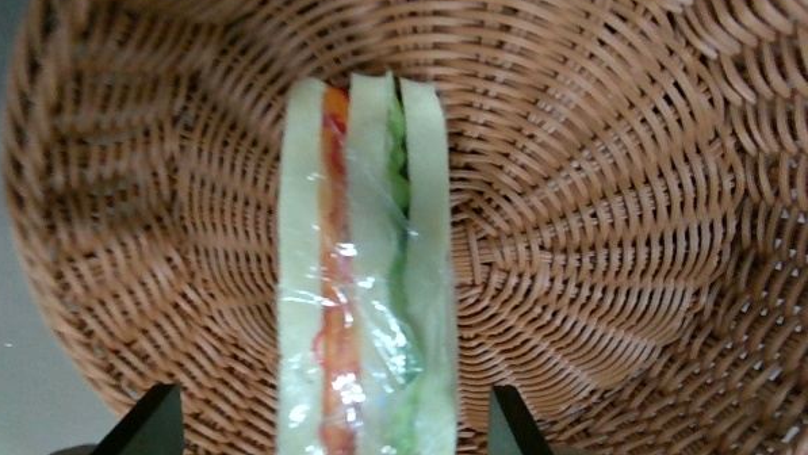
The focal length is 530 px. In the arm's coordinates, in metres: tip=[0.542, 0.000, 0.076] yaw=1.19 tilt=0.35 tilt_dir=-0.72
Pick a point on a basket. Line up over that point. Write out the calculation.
Basket: pixel (611, 45)
Going straight down, the gripper lands at: (339, 393)
Gap right in the picture ≈ 0.080 m
Gap up in the picture ≈ 0.094 m
Picture right, in the arm's axes = (cos(yaw), sin(yaw)) = (cos(1.19), sin(1.19)) = (0.372, 0.928)
Picture up, in the arm's axes = (-sin(yaw), cos(yaw)) = (-0.928, 0.372)
Move = gap right × picture right + gap up × picture up = 0.080 × (0.372, 0.928) + 0.094 × (-0.928, 0.372) = (-0.057, 0.109) m
New position = tip + move = (0.542, 0.000) + (-0.057, 0.109) = (0.485, 0.109) m
Length of the move = √((-0.057)² + 0.109²) = 0.123 m
Already lined up (within 0.02 m)? 0.123 ≥ 0.02, so no
